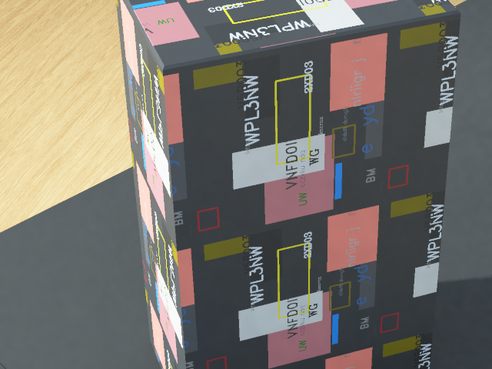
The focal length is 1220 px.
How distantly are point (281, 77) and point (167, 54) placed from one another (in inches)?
1.35

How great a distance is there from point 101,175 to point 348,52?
8.066ft

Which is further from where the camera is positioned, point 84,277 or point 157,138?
point 84,277

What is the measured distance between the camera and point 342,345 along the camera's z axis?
428 millimetres

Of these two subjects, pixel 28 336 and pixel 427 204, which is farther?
pixel 28 336

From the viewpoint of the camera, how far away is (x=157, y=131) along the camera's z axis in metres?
0.37

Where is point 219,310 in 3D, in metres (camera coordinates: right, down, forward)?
(-0.009, 0.041, 0.400)

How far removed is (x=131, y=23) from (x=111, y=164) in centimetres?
246.5

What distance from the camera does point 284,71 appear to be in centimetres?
35.4

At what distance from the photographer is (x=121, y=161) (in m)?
2.83

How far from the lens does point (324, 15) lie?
0.36 meters

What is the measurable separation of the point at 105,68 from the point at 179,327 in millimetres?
2808

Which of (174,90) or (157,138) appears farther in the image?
(157,138)

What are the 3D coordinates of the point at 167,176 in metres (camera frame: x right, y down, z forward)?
(-0.024, -0.002, 0.368)

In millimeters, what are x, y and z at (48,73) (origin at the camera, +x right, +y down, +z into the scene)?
(-511, -288, 3159)

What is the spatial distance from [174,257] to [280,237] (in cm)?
3.5

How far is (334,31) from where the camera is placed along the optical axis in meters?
0.35

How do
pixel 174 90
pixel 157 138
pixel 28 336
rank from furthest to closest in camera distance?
pixel 28 336 > pixel 157 138 > pixel 174 90

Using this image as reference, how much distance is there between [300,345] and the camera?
1.382 ft

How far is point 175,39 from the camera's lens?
35.2 cm

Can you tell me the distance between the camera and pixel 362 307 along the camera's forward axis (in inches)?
16.55

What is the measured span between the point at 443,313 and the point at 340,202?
0.393ft

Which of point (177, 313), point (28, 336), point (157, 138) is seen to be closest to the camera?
point (157, 138)
